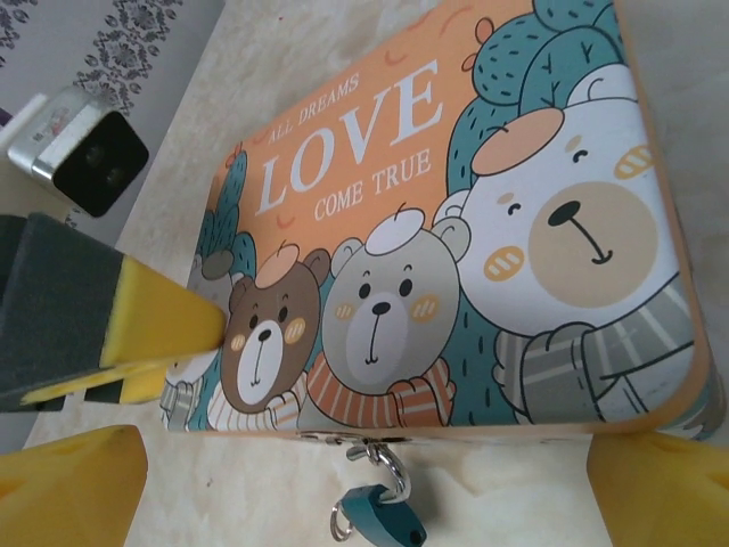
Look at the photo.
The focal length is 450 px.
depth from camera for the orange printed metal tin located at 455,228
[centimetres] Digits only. 10.5
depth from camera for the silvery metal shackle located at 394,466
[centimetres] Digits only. 15.5
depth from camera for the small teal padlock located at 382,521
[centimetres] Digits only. 14.3
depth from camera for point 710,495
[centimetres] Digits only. 6.4
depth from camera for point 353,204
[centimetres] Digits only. 13.3
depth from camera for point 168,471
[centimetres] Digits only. 28.9
